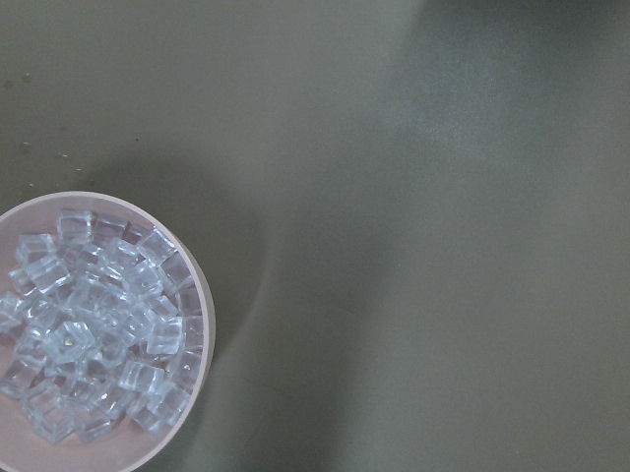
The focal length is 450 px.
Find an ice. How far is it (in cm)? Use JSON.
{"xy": [156, 248], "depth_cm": 33.1}
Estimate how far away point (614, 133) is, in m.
0.374
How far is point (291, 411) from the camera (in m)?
0.382
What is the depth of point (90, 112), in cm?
42.7
